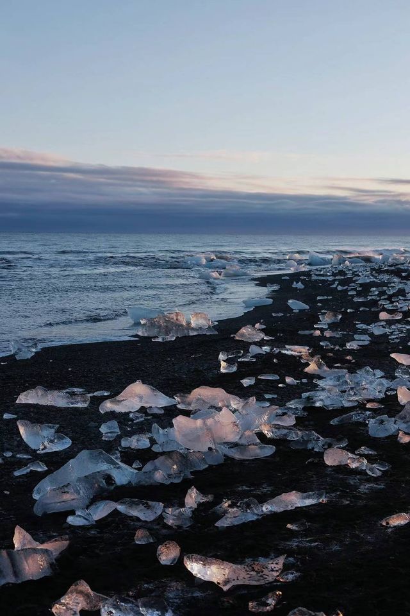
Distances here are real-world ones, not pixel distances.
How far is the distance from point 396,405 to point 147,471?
167 centimetres

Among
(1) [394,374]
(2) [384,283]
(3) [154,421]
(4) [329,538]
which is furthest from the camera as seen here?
(2) [384,283]

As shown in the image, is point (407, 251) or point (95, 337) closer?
point (95, 337)

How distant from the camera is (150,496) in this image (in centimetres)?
207

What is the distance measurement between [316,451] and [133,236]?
69.7 meters

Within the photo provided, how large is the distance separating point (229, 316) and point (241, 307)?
114 cm

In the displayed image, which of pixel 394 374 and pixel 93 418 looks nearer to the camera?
pixel 93 418

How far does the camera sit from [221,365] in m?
4.39

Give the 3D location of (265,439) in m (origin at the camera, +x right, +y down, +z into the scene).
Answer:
(0.30, 0.66, 2.71)

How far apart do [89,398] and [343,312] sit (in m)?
5.15

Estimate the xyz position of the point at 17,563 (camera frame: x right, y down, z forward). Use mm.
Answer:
(-510, 693, 1468)

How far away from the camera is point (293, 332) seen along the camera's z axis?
240 inches

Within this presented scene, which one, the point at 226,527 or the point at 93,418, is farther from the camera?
the point at 93,418

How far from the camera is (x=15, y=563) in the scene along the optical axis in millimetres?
1466

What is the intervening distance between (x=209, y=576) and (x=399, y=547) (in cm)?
57

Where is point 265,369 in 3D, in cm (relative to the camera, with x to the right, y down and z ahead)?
(48, 49, 425)

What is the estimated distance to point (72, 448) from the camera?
8.77 ft

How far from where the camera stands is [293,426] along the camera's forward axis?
2.91 meters

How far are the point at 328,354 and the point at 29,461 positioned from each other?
2971 mm

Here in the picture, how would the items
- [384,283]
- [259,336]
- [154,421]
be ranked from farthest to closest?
[384,283]
[259,336]
[154,421]

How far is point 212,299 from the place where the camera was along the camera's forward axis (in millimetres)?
11070

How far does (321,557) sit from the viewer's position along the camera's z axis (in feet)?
5.02

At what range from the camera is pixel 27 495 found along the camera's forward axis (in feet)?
6.91
